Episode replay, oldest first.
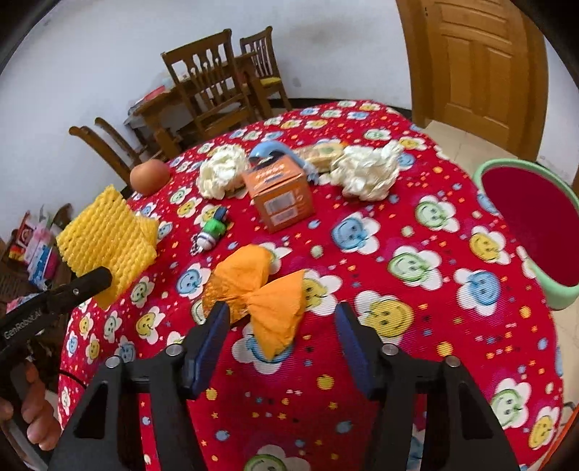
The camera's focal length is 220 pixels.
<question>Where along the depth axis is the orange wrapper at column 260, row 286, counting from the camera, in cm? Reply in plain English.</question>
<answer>About 13 centimetres.</answer>
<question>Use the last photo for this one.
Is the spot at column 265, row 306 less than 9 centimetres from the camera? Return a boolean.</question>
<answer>false</answer>
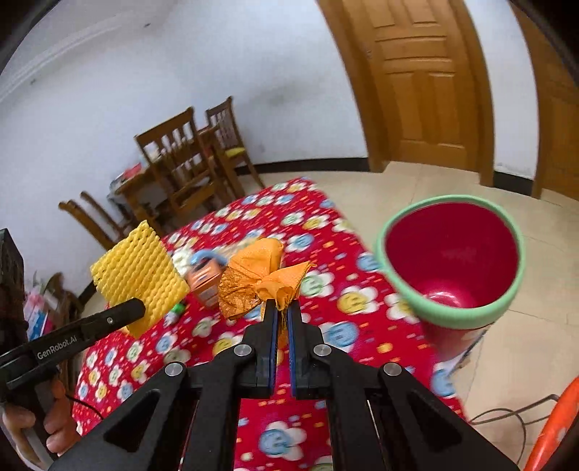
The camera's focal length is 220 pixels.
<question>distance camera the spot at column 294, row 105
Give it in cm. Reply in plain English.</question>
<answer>Somewhere near 159 centimetres.</answer>
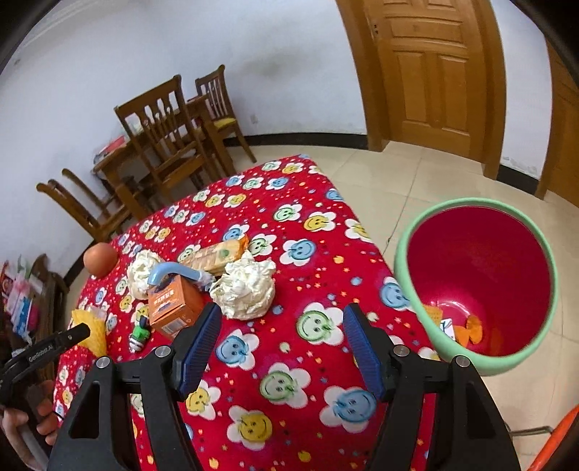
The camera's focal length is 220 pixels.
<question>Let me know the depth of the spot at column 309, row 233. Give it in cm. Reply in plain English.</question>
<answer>Its depth is about 25 centimetres.</answer>
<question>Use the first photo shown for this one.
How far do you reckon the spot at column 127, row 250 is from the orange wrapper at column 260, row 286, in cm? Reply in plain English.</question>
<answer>About 12 centimetres.</answer>
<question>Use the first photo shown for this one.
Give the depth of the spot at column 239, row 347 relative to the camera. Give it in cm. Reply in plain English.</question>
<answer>The spot at column 239, row 347 sits about 13 centimetres away.</answer>
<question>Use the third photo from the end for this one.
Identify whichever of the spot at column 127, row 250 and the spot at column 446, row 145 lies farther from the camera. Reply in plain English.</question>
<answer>The spot at column 446, row 145, it's more distant.</answer>
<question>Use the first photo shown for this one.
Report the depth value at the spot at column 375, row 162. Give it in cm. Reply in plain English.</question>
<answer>About 14 centimetres from the camera.</answer>
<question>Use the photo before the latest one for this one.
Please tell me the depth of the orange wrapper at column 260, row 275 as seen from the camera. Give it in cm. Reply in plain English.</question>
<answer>Estimated at 14 centimetres.</answer>
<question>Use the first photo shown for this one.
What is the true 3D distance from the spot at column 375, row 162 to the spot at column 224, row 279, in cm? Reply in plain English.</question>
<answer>About 13 centimetres, straight-line.</answer>
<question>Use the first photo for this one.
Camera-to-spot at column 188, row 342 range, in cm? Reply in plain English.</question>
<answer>8 centimetres from the camera.</answer>
